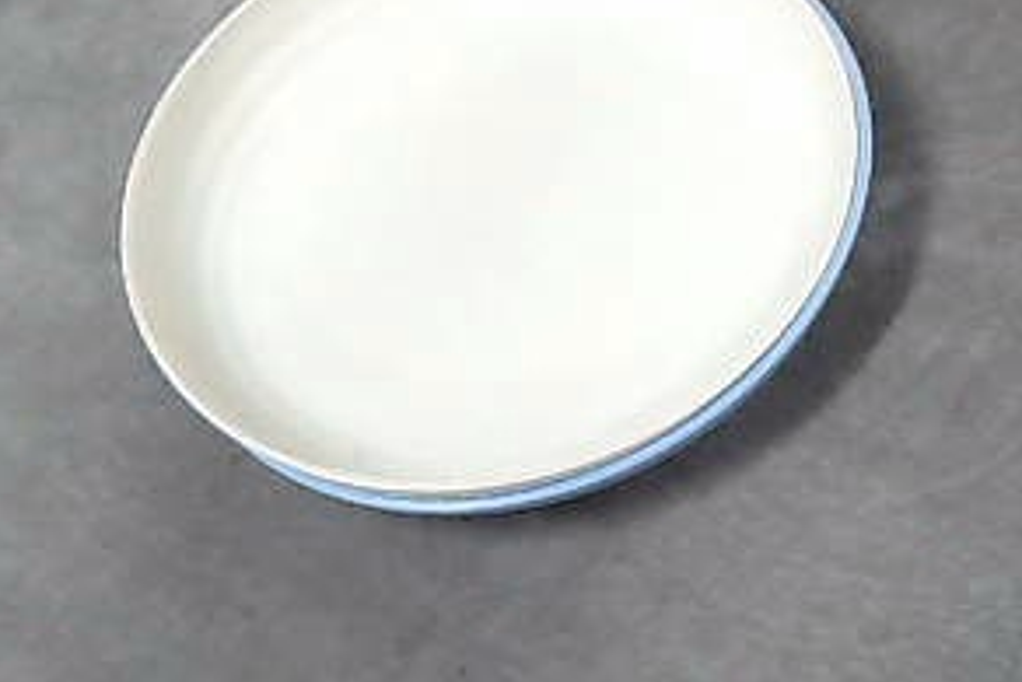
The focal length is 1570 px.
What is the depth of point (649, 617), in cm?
38.8
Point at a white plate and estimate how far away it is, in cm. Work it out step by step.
Pixel: (498, 190)
Opposite edges: (163, 366), (833, 31)
Size in the image = sqrt((833 - 163)**2 + (366 - 31)**2) = 749 px
Physical size ~ 19.9 cm
Distance from the camera = focal length * physical size / size in the image = 1570 * 19.9 / 749 = 41.7 cm
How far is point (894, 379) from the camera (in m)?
0.396
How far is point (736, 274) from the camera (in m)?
0.413
